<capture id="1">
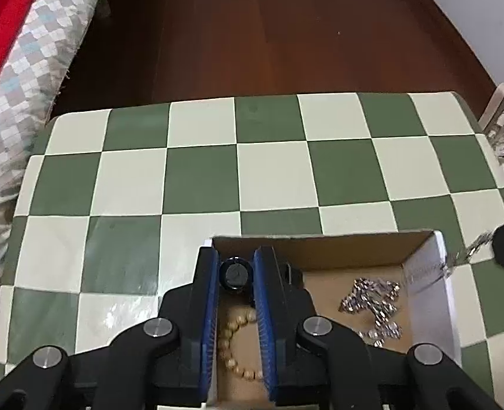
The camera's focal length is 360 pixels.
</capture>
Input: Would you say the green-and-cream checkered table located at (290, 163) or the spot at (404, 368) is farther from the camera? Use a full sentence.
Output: Of the green-and-cream checkered table located at (290, 163) and the spot at (404, 368), the camera is farther from the green-and-cream checkered table located at (290, 163).
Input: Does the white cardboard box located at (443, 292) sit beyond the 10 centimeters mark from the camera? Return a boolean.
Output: True
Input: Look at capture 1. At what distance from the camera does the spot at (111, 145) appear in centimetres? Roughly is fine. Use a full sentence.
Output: The picture puts the spot at (111, 145) at a depth of 38 centimeters.
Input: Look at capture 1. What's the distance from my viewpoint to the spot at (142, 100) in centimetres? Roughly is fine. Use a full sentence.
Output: Relative to the camera, the spot at (142, 100) sits at a depth of 100 centimeters.
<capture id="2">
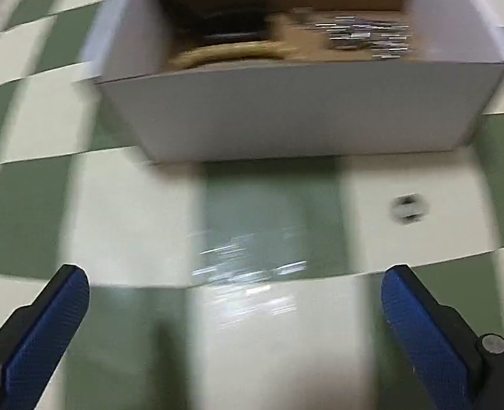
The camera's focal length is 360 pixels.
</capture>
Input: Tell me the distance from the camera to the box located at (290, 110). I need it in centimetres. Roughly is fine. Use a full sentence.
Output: The box located at (290, 110) has a depth from the camera of 15 centimeters.
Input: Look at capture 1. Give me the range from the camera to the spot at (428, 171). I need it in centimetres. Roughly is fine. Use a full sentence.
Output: The spot at (428, 171) sits 36 centimeters from the camera.
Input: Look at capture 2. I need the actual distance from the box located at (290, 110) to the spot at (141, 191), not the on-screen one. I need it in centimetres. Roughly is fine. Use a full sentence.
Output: Measured point to point, the box located at (290, 110) and the spot at (141, 191) are 9 centimeters apart.
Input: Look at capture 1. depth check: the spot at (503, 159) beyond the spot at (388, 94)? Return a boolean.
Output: True
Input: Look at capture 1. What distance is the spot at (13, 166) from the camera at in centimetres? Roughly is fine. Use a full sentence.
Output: From the lens, the spot at (13, 166) is about 39 centimeters away.
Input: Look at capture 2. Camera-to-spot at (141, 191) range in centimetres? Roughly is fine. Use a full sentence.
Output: The picture puts the spot at (141, 191) at a depth of 19 centimeters.
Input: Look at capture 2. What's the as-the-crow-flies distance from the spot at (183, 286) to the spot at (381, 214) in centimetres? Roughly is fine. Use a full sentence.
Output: The distance from the spot at (183, 286) to the spot at (381, 214) is 10 centimeters.
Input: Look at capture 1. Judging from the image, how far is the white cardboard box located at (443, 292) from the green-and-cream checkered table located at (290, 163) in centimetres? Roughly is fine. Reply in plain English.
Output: Straight-line distance, the white cardboard box located at (443, 292) to the green-and-cream checkered table located at (290, 163): 20 centimeters.
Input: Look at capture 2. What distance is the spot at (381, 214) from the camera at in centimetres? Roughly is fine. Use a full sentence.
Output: Relative to the camera, the spot at (381, 214) sits at a depth of 17 centimeters.
